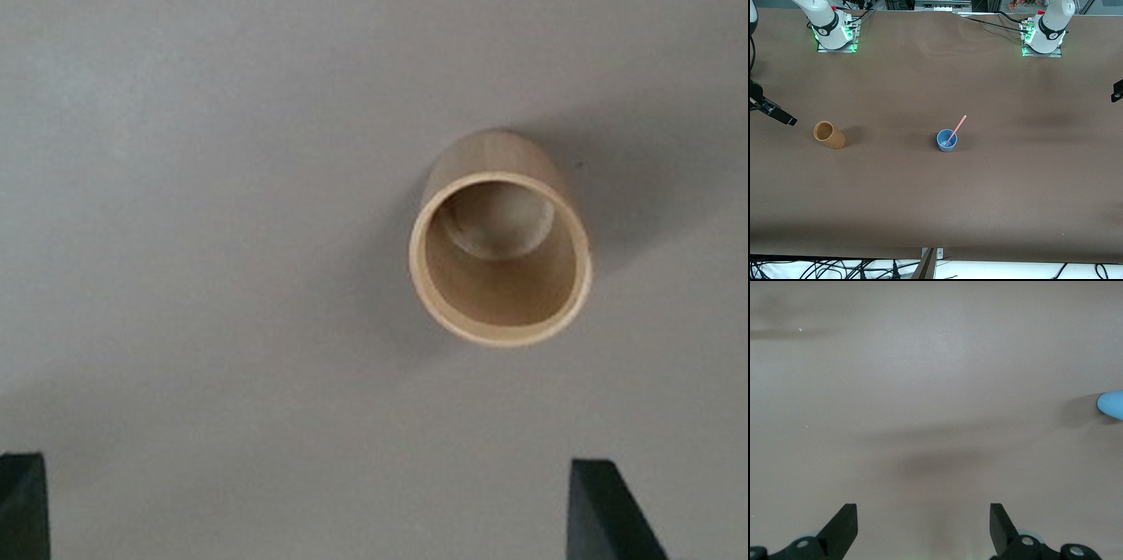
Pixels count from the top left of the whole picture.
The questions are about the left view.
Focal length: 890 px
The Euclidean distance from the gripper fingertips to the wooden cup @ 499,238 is 14 inches.
